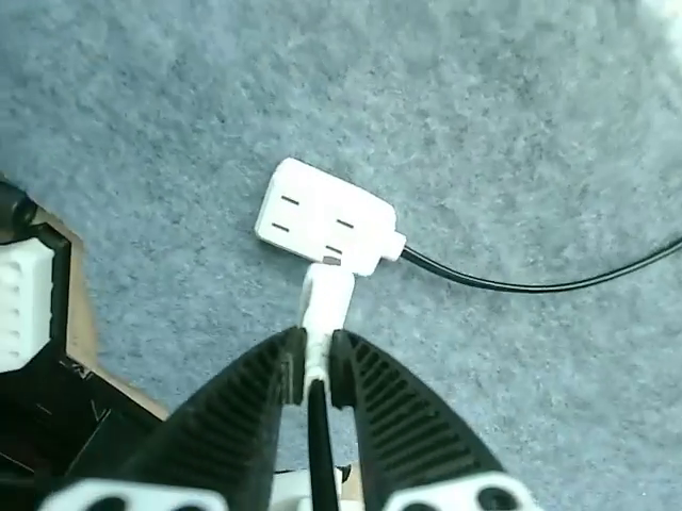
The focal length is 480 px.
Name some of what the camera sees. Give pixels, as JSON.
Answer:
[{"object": "white plug", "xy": [325, 300]}]

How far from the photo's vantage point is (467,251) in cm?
20.3

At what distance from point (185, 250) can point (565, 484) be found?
22.7cm

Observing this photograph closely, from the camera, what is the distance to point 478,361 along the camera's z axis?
225 mm

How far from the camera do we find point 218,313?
0.216 meters

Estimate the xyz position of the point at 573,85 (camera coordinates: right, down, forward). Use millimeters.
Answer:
(81, -63, 178)

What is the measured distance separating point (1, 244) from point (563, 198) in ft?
0.748

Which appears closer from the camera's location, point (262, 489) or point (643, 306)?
point (262, 489)

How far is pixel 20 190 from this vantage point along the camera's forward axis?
0.637ft

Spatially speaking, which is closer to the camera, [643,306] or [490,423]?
[643,306]

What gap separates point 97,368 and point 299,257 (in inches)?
4.62

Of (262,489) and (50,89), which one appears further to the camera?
(50,89)

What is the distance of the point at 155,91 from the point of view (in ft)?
0.591

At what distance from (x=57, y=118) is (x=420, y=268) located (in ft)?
0.509

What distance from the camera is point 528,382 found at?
0.755ft

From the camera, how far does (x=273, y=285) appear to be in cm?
21.0

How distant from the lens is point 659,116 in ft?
0.597

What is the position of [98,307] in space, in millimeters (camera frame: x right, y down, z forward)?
(-113, 23, 214)
